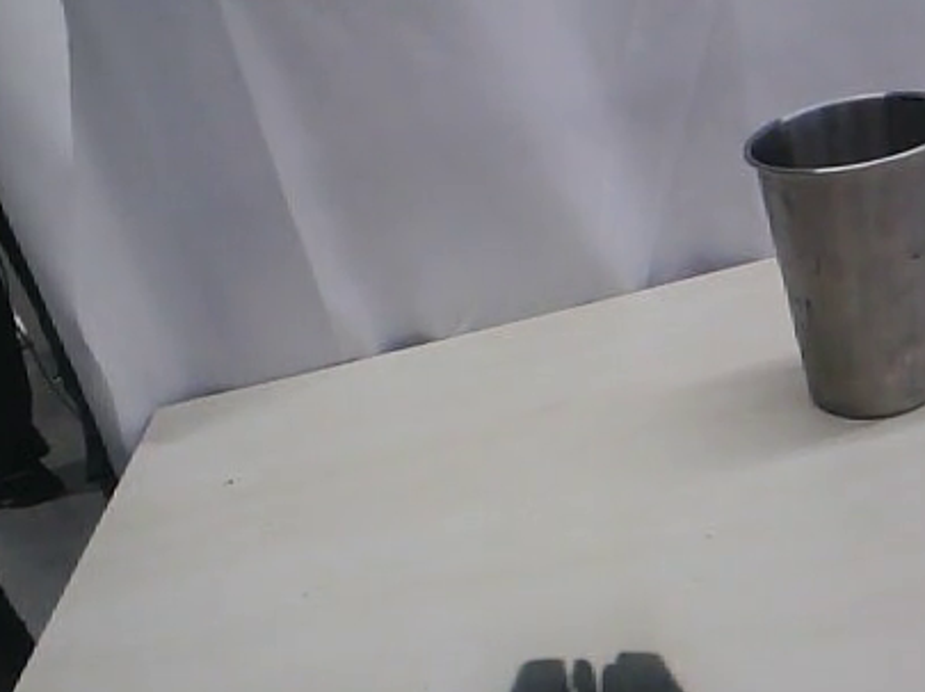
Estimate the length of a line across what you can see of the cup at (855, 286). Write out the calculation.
Actual size ≈ 14.3 cm
Edges: (855, 99), (855, 419)
Apparent size = 419 - 99 = 320 px
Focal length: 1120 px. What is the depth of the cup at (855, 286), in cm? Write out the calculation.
Depth = focal length * actual size / apparent size = 1120 * 14.3 / 320 = 50.0 cm
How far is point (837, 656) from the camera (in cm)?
38.8
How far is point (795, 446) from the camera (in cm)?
50.5
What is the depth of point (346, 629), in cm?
46.7
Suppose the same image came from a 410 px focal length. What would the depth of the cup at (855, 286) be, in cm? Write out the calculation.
Depth = focal length * actual size / apparent size = 410 * 14.3 / 320 = 18.3 cm
